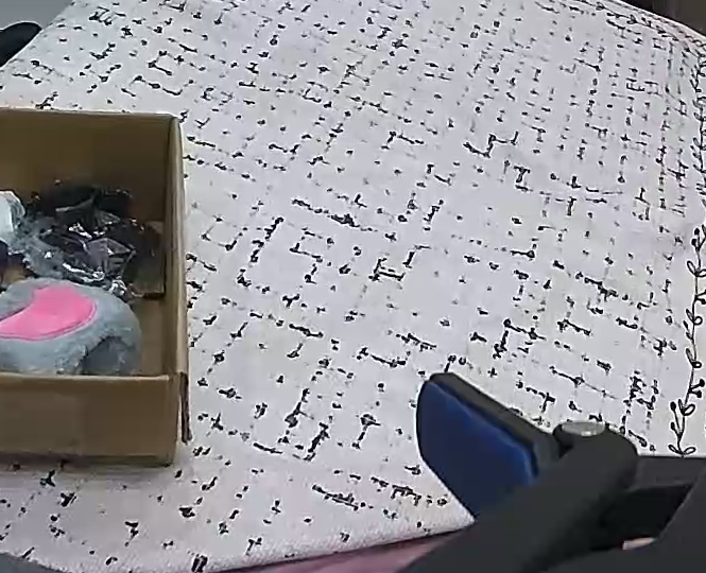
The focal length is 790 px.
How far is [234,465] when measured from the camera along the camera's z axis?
0.43 meters

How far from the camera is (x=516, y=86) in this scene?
0.72 meters

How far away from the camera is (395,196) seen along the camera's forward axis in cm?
59.1

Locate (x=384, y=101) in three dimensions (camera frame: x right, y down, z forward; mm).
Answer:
(30, -155, 661)

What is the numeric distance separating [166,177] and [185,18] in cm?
26.2

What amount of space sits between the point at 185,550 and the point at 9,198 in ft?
0.83

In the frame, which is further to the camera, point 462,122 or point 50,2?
point 50,2

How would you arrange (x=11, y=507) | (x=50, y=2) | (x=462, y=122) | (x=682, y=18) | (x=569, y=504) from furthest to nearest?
(x=50, y=2), (x=682, y=18), (x=462, y=122), (x=11, y=507), (x=569, y=504)

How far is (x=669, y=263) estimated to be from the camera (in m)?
0.59

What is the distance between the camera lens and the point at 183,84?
633 millimetres

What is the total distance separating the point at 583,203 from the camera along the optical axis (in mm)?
610

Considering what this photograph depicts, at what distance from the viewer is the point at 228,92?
0.64m

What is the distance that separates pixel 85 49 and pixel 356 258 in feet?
1.00

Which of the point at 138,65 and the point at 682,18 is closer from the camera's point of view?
the point at 138,65

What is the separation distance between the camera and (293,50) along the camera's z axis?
687 mm

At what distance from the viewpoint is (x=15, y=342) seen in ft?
1.21

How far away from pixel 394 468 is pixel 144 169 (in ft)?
0.80

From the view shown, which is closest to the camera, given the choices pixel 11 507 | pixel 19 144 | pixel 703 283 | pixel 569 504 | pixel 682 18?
pixel 569 504

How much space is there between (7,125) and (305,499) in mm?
288

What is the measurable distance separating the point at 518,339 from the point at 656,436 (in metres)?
0.12

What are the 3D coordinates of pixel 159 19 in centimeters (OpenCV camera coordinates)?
(-17.3, -24.5, 68.0)

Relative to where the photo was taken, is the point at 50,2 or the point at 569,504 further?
the point at 50,2

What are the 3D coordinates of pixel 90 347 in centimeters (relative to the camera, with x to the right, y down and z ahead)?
(-13.3, 3.3, 38.9)
